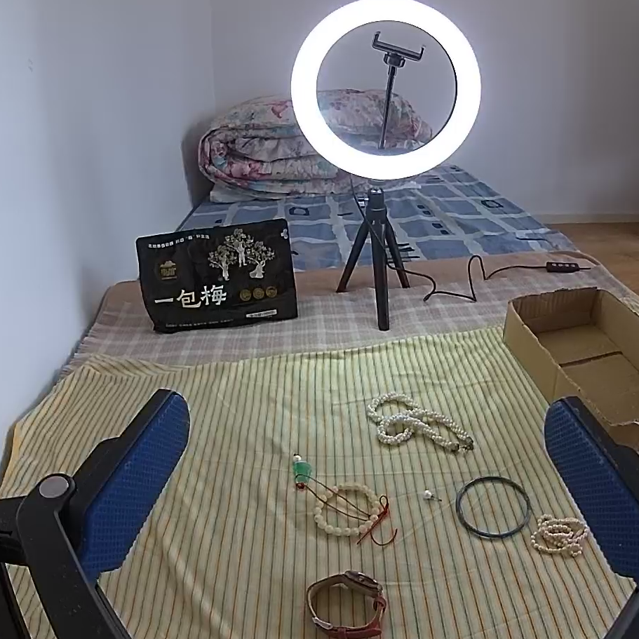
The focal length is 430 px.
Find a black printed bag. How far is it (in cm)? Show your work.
Pixel: (218, 285)
Opposite edges: (210, 228), (222, 328)
Size in the image = √((222 - 210)² + (328 - 228)²) = 101 px
Actual size ≈ 15.0 cm
Depth = focal length × actual size / size in the image = 430 × 15.0 / 101 = 63.9 cm
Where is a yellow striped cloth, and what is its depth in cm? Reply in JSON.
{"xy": [222, 407], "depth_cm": 47.1}
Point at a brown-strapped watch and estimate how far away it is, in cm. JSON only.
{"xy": [348, 597], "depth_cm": 26.9}
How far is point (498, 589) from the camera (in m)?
0.264
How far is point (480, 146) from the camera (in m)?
1.866
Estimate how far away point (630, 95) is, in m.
1.799
